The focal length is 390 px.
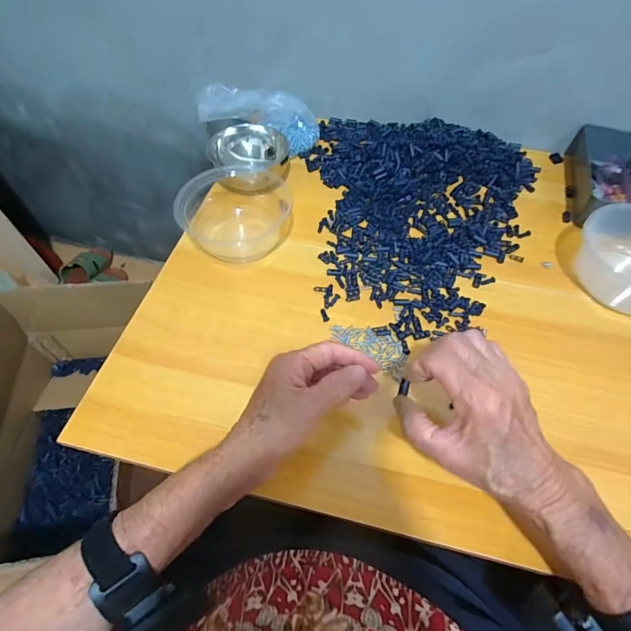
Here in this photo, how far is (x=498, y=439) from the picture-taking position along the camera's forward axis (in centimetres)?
26.3

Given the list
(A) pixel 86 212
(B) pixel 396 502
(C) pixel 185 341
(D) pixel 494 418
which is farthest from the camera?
(A) pixel 86 212

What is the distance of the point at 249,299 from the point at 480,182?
1.248 feet

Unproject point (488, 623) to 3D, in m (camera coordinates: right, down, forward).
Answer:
(0.144, 0.257, 0.328)

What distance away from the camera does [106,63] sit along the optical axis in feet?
2.215

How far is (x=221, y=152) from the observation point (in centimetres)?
53.0

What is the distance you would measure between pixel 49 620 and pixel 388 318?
366 mm

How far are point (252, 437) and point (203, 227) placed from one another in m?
0.325

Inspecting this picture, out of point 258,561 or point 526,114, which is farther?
point 526,114

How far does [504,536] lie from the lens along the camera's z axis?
0.322 meters

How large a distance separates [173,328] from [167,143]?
52.3 cm

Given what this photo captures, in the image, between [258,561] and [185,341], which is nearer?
[258,561]

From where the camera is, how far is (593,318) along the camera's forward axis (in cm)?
44.2

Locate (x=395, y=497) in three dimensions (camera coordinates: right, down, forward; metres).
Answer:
(0.071, 0.162, 0.351)

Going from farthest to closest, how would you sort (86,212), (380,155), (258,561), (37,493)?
1. (86,212)
2. (37,493)
3. (380,155)
4. (258,561)

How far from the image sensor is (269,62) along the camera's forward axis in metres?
0.624

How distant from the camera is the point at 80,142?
2.726 feet

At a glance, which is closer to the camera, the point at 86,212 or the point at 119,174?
the point at 119,174

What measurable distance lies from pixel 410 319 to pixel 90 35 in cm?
69.7

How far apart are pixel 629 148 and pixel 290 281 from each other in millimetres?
538

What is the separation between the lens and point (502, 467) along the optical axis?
0.269 meters

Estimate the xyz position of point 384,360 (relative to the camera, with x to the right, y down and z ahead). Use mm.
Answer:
(72, 47, 413)

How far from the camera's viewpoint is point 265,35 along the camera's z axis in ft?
1.995
